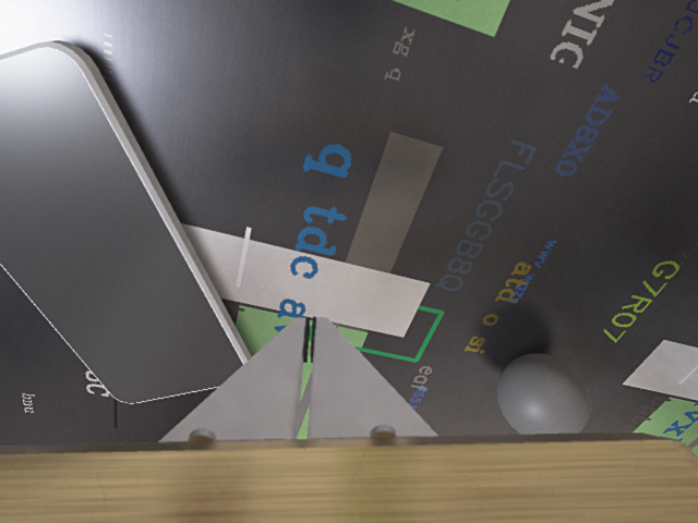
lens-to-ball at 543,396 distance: 18 cm
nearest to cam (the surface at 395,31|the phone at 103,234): The surface at 395,31
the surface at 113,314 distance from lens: 18 cm
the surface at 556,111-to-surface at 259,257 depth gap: 3 cm
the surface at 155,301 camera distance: 17 cm
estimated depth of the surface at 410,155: 15 cm
